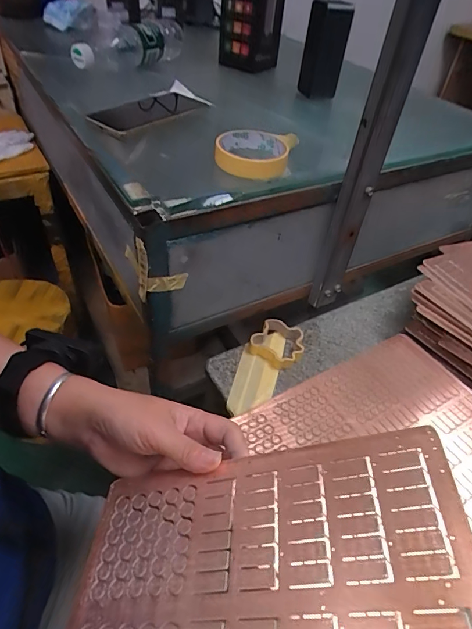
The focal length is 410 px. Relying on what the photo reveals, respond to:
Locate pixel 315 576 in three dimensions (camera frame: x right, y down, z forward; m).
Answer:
(0.043, 0.141, 0.220)

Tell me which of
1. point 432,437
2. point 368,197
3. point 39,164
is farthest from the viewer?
point 39,164

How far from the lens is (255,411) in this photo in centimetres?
47.7

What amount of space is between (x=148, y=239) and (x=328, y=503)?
28.2cm

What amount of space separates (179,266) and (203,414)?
0.180 metres

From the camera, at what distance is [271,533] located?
245 millimetres

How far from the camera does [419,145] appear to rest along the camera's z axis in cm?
53.2

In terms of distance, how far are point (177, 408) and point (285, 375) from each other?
0.266 meters

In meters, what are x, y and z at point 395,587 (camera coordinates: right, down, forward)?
(0.078, 0.134, 0.201)

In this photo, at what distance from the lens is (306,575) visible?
22.2 centimetres

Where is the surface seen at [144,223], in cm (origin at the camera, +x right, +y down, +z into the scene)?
(-9.0, -8.9, 40.2)

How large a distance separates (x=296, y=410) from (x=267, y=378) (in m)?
0.091

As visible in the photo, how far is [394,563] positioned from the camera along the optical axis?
0.683 ft

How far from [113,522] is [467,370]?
49.9cm

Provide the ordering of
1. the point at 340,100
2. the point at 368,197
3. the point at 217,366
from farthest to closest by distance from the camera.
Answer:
the point at 340,100, the point at 217,366, the point at 368,197

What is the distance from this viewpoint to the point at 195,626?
22.5 centimetres

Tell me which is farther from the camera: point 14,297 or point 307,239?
point 14,297

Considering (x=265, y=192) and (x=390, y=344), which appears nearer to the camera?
(x=265, y=192)

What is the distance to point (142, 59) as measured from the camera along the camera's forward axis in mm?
695

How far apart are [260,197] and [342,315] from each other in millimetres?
293

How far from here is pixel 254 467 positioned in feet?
0.918

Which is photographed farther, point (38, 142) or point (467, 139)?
point (38, 142)

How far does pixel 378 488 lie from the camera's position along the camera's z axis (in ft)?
0.782
